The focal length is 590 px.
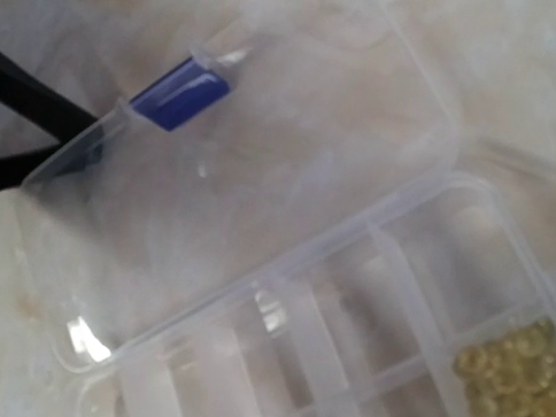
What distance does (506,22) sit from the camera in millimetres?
140

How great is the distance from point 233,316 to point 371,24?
90 millimetres

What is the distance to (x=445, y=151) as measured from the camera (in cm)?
13.9

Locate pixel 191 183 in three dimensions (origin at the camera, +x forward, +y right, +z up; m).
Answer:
(0.179, -0.027, 0.008)

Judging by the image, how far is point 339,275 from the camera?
144 millimetres

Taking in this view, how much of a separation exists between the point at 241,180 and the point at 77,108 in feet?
0.218

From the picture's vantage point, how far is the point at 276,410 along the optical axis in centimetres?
14.2

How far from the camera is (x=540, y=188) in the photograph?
0.409ft

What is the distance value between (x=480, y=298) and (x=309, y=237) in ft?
0.155

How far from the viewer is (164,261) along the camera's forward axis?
0.575ft

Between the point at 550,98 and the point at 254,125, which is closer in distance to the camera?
the point at 550,98

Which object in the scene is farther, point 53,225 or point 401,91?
point 53,225

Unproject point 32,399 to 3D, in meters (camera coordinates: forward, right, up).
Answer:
(0.190, -0.086, -0.066)

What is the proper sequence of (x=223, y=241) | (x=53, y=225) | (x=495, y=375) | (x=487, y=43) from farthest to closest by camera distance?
1. (x=53, y=225)
2. (x=223, y=241)
3. (x=487, y=43)
4. (x=495, y=375)

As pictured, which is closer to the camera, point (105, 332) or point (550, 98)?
point (550, 98)

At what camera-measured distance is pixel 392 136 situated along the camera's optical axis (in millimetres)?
148

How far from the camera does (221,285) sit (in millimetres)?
162

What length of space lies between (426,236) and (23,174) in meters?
0.144

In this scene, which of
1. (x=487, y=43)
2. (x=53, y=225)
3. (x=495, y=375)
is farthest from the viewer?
(x=53, y=225)

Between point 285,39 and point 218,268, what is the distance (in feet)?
0.238

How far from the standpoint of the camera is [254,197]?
0.542 ft

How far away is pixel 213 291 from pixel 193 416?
0.035m

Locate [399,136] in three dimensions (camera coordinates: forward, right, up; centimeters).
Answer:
(14.7, 3.1, 1.8)
